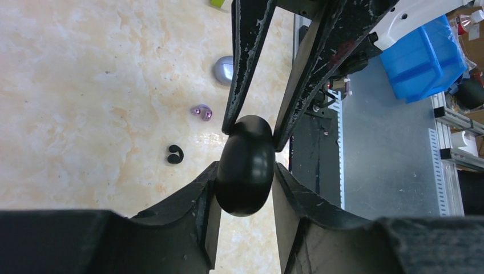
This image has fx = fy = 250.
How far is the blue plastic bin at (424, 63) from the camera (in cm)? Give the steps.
Physical size: about 18.1 cm
Opposite edges: (388, 76), (457, 47)
Size in the image = sqrt((457 - 388)^2 + (76 - 47)^2) = 75 px
Distance = focal length * physical size / size in the image = 250 * 18.1 / 75 = 60.3 cm
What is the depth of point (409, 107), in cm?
66.1
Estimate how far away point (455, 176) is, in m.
0.696
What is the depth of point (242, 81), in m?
0.110
